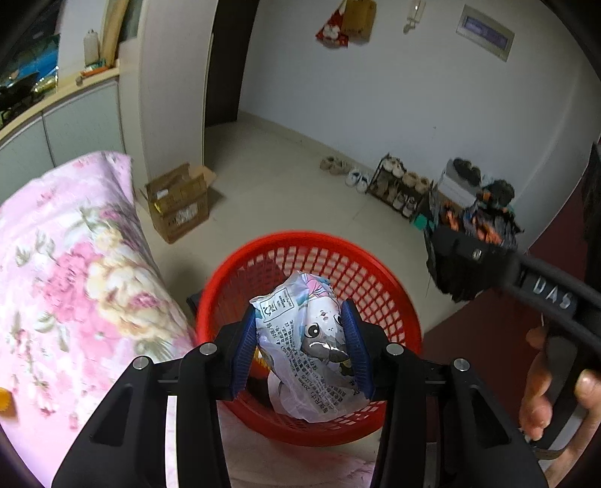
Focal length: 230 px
Query: At what distance from the camera does the red basket @ (361, 263) appear?
Result: About 251 mm from the camera.
Query: Please tell me whether the surface at (253, 248) or the surface at (256, 324) is farther from the camera.
Result: The surface at (253, 248) lies farther out.
Query: What's the distance from my viewpoint to the surface at (372, 352)?
Result: It's about 74 mm away.
Query: Nearer to camera: the crumpled snack wrapper @ (306, 345), or the surface at (330, 258)?
Result: I'd say the crumpled snack wrapper @ (306, 345).
Query: the depth at the surface at (290, 358)?
Result: 94 mm, roughly.
Query: At what distance from the camera does the surface at (265, 152) appear?
Result: Estimated at 1680 mm.
